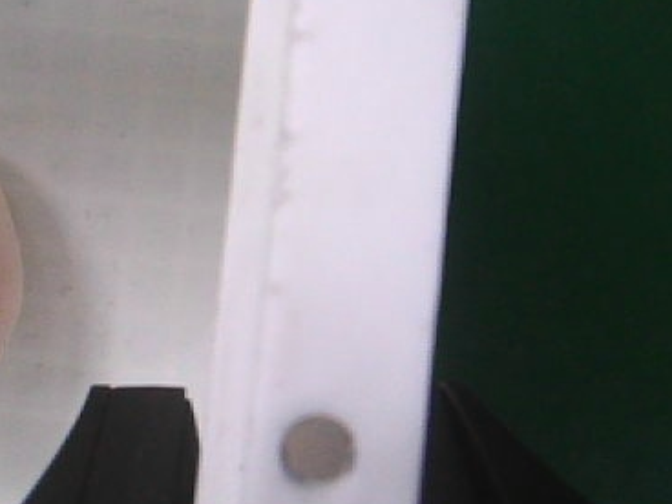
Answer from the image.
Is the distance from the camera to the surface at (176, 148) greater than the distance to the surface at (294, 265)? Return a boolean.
True
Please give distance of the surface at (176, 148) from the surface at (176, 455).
Roughly 19.0 cm.
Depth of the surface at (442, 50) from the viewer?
7.7 cm.
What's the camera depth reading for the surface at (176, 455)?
I'd estimate 9.6 cm.
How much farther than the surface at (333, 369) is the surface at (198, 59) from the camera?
20.1 cm.
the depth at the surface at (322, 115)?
Maybe 7.5 cm.
